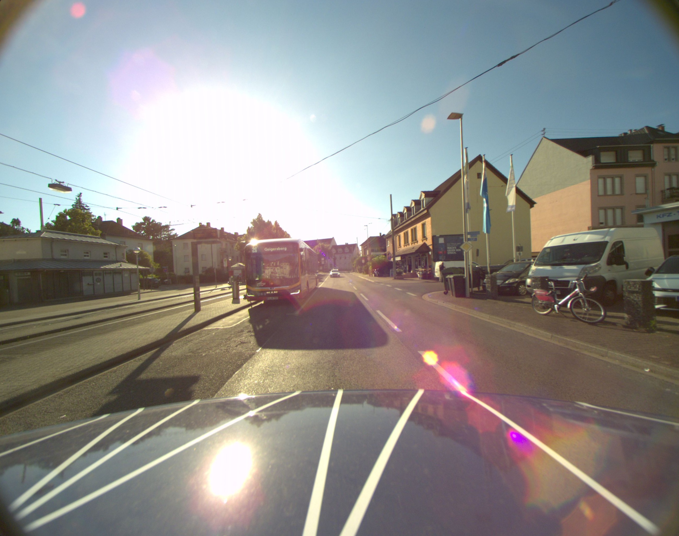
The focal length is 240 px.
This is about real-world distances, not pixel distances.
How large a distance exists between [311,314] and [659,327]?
9083 mm

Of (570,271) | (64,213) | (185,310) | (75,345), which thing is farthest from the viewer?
(64,213)

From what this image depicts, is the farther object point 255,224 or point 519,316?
point 255,224

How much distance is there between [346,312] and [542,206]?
36.9 metres

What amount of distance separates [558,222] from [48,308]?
49687mm

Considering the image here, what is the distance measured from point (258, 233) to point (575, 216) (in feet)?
167

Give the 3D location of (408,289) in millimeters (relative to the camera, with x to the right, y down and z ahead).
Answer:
(4849, 1376, 17138)

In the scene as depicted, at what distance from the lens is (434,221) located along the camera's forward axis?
25613 mm

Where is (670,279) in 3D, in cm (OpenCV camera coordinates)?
(818, 23, 592)

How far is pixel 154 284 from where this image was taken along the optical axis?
111 feet

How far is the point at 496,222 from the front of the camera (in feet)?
85.0

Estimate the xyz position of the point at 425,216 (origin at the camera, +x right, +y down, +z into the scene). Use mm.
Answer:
(9577, -6196, 27070)

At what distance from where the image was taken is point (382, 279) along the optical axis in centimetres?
3087

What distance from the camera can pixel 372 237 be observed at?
78.2 metres

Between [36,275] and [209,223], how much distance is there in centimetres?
4225

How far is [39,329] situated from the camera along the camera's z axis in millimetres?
8916

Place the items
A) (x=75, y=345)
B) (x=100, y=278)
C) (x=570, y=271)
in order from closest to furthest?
(x=75, y=345) < (x=570, y=271) < (x=100, y=278)

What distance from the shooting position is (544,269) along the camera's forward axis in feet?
27.8

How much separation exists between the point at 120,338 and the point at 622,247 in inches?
589

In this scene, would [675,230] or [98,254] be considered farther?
[98,254]

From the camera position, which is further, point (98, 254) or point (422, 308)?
point (98, 254)

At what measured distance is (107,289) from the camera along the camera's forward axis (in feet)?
78.8

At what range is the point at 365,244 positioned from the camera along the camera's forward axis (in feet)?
250
